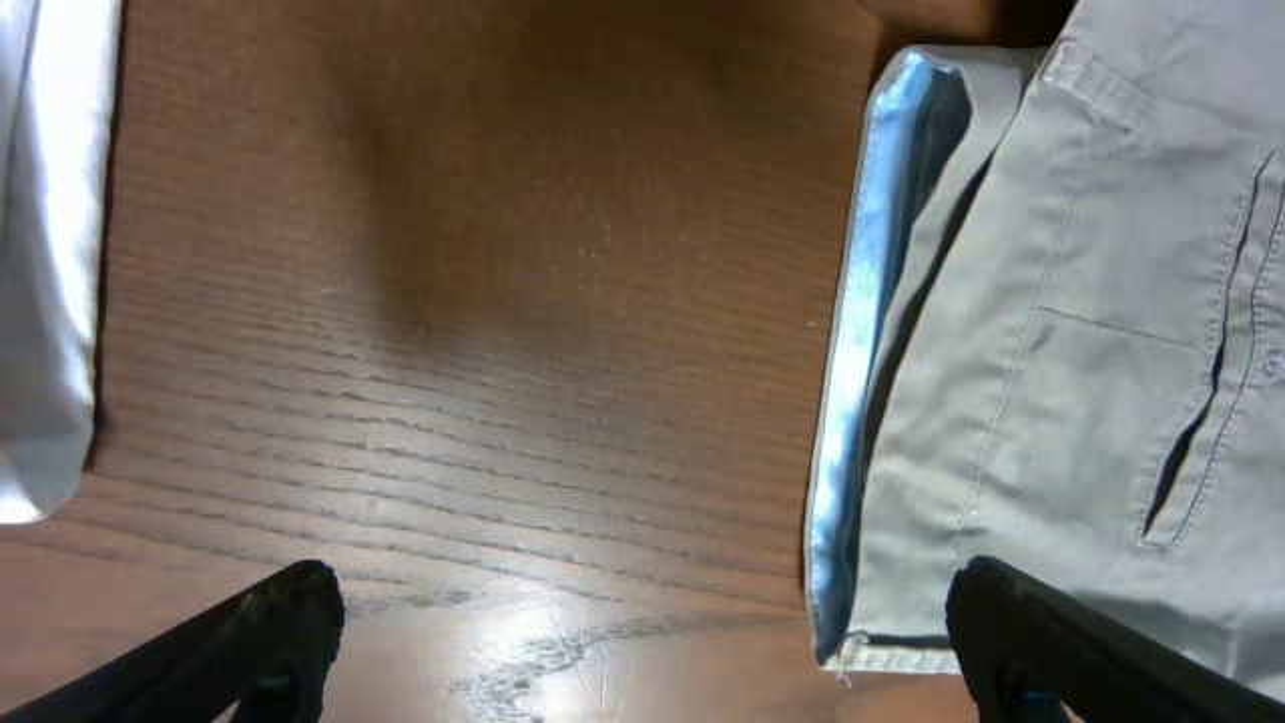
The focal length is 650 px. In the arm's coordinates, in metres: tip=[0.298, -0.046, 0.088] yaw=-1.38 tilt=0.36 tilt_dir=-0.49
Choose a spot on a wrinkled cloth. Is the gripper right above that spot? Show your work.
Wrinkled cloth: pixel (69, 181)
Spot straight below the gripper: (563, 418)
Gap right in the image ≈ -0.116 m
Gap up in the image ≈ 0.064 m
Image right, in the arm's axes = (cos(yaw), sin(yaw)) = (cos(-1.38), sin(-1.38)) = (0.190, -0.982)
Image up, in the arm's axes = (-sin(yaw), cos(yaw)) = (0.982, 0.190)
Move = gap right × image right + gap up × image up = -0.116 × (0.190, -0.982) + 0.064 × (0.982, 0.190) = (0.041, 0.126) m
Goal = tip + move = (0.298, -0.046) + (0.041, 0.126) = (0.339, 0.080) m
Distance to move = √(0.041² + 0.126²) = 0.133 m
Lined up (within 0.02 m)? 0.133 ≥ 0.02, so no
